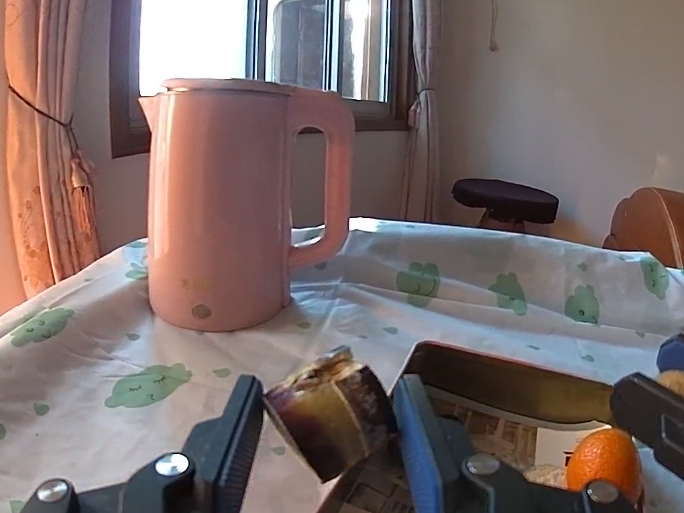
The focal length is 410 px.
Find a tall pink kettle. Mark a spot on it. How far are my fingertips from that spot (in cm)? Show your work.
Where the fingertips would meet: at (326, 390), depth ~ 13.1 cm
Tall pink kettle: at (222, 253), depth ~ 33.6 cm
Ahead = object depth - fingertip depth = 33.6 - 13.1 = 20.5 cm
Right of the fingertips ~ -8.8 cm
Down from the fingertips ~ -6.1 cm
Total distance = sqrt(ahead**2 + right**2 + down**2) = sqrt(20.5**2 + (-8.8)**2 + (-6.1)**2) = 23.1 cm
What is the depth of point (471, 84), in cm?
224.8
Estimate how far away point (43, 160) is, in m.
0.659
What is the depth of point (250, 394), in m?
0.109
